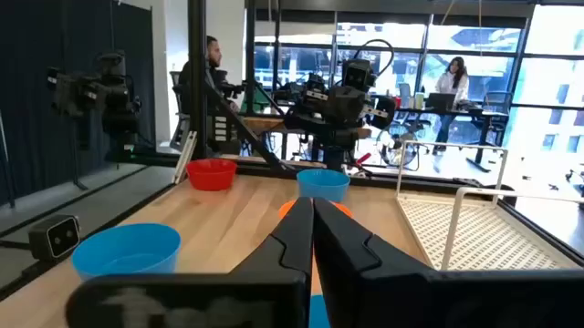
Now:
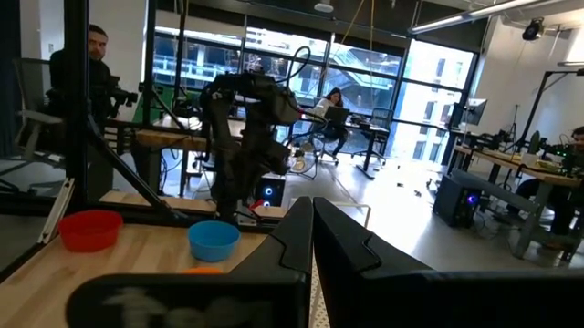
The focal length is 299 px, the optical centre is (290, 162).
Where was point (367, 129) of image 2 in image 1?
[478, 116]
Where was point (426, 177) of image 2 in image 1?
[565, 169]
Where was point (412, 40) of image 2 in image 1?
[537, 6]
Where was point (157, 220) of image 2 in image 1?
[267, 172]
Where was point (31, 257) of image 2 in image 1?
[166, 191]
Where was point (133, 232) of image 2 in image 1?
[246, 180]
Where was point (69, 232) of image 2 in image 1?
[194, 173]
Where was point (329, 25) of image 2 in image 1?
[427, 6]
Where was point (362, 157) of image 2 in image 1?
[473, 149]
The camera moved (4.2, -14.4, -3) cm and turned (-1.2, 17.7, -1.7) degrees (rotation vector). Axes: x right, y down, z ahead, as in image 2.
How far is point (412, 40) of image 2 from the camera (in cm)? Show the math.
Match in image 1: (537, 6)
Lens distortion: small
Without the rotation = (537, 6) rotated by (1.2, -17.7, 1.7) degrees = (415, 31)
Disparity in y = 31 - 40 = -9 px, too small to triangulate
Estimated depth ≈ 472.2 cm
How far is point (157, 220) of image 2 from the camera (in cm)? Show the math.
Match in image 1: (267, 172)
Lens distortion: small
Without the rotation = (267, 172) rotated by (1.2, -17.7, 1.7) degrees = (168, 164)
Disparity in y = 164 - 220 = -56 px
Pixels from centre = 164 - 162 = 2 px
Depth = (focal length · move down - pixels from centre · move ahead) / disparity = (299 · (-14.4) - 2 · (-3)) / (-56) = (-4305.6 - (-6)) / (-56) = -4299.6 / (-56) = 76.8 cm
